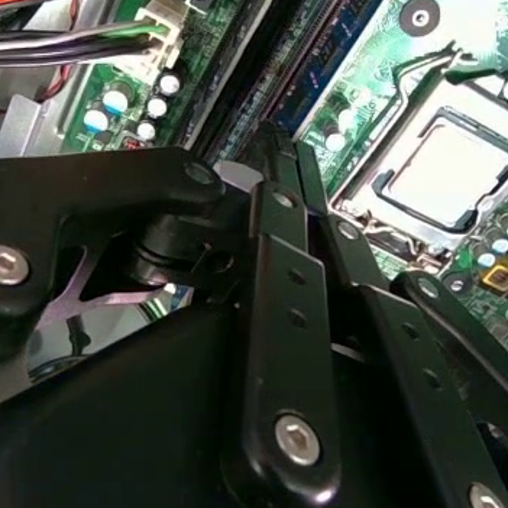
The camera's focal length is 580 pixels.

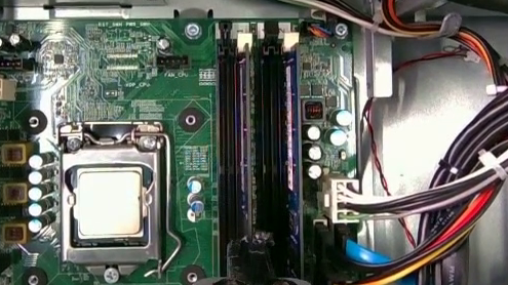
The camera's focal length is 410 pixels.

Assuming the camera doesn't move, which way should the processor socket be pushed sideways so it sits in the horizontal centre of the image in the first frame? left
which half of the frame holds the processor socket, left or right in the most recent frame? left
